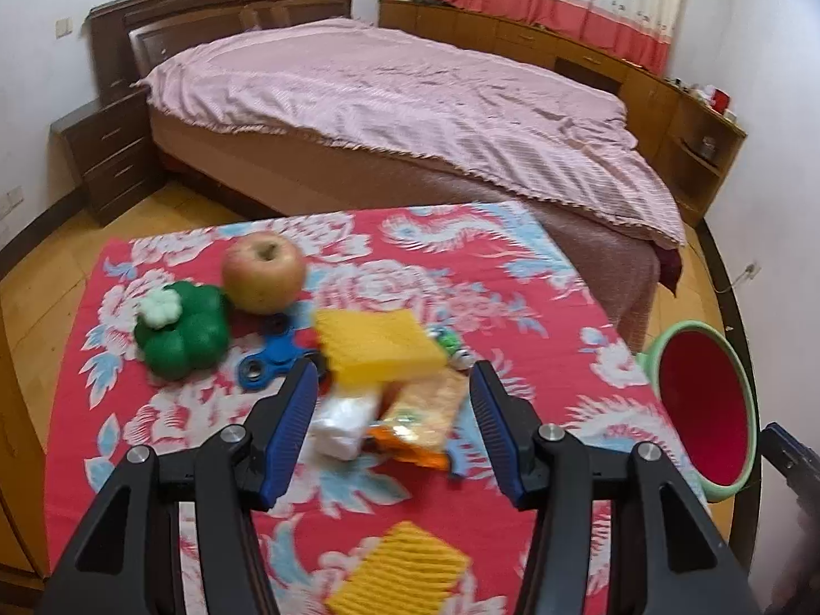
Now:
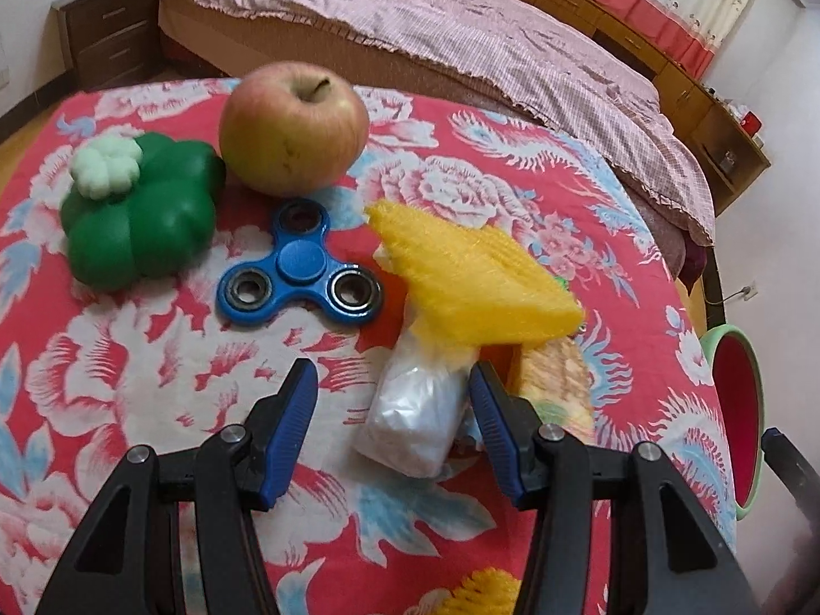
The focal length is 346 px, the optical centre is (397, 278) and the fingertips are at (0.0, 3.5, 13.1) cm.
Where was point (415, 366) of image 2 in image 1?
[334, 397]
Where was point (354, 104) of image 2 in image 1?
[293, 255]
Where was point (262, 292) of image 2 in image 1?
[261, 371]
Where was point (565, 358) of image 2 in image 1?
[442, 387]
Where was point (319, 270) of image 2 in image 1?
[290, 355]
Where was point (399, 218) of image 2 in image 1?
[326, 320]
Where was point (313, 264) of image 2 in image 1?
[286, 352]
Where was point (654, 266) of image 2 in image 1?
[572, 297]
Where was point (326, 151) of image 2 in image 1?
[280, 289]
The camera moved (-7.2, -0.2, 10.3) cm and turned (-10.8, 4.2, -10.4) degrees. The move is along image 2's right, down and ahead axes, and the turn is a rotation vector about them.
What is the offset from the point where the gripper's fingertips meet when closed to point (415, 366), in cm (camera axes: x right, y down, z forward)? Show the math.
In image 1: (334, 397)
Lens distortion: too large to triangulate
Depth ≈ 11.2 cm
Right of the camera = (x - centre x) · depth / focal length = (415 - 397) · 11.2 / 346 = 0.6 cm
Down from the camera = (y - centre y) · depth / focal length = (366 - 278) · 11.2 / 346 = 2.8 cm
Offset = (right, down, depth) - fingertips = (0.6, 2.8, 11.2) - (0.0, 3.5, 13.1) = (0.6, -0.7, -1.9) cm
Between the fingers? maybe
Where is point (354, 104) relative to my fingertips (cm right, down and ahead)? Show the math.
In image 1: (293, 255)
Lens distortion: significant, but it mostly cancels in the depth
Corrected for the turn = (293, 255) rotated by (10.8, -4.2, 10.4) degrees = (273, 164)
Shift in x = 273 - 354 = -81 px
Pixels from centre = 273 - 397 = -124 px
Depth = (focal length · move right - pixels from centre · move ahead) / shift = (346 · (-7.2) - (-124) · 10.3) / (-81) = (-2491.2 - (-1277.2)) / (-81) = -1214 / (-81) = 15.0 cm
Right of the camera ≈ -2.1 cm
Down from the camera ≈ -8.4 cm
Offset = (right, down, depth) - fingertips = (-2.1, -8.4, 15.0) - (0.0, 3.5, 13.1) = (-2.1, -11.9, 1.9) cm
Between the fingers? no
